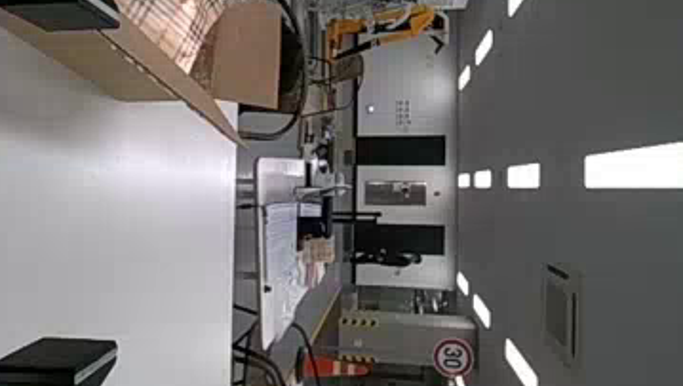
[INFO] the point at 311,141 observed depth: 5.271 metres
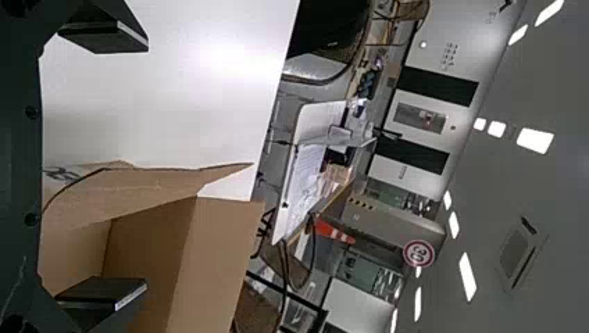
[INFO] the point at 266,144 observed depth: 2.465 metres
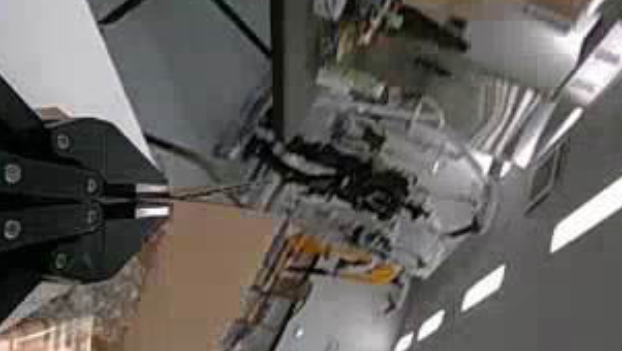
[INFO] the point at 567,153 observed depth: 4.776 metres
